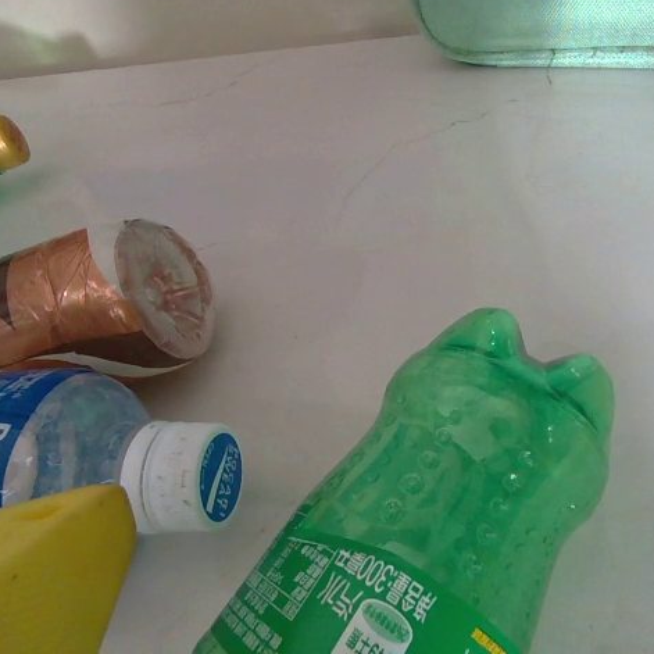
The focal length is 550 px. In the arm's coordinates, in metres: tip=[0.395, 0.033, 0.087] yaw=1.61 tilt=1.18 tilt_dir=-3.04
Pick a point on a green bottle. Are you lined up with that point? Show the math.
Green bottle: at (470, 467)
Where the gripper would land if lowered straight down: (413, 544)
Gap right in the image: about 0.013 m
Gap up in the image: about 0.016 m
Image right, in the arm's axes = (cos(yaw), sin(yaw)) = (cos(1.61), sin(1.61)) = (-0.039, 0.999)
Image up, in the arm's axes = (-sin(yaw), cos(yaw)) = (-0.999, -0.039)
Move = gap right * image right + gap up * image up = 0.013 * (-0.039, 0.999) + 0.016 * (-0.999, -0.039) = (-0.016, 0.012) m
New position = tip + move = (0.395, 0.033) + (-0.016, 0.012) = (0.379, 0.045) m
Distance to move = sqrt((-0.016)^2 + 0.012^2) = 0.02000 m
Lined up (within 0.02 m)? 0.02000 >= 0.02, so no
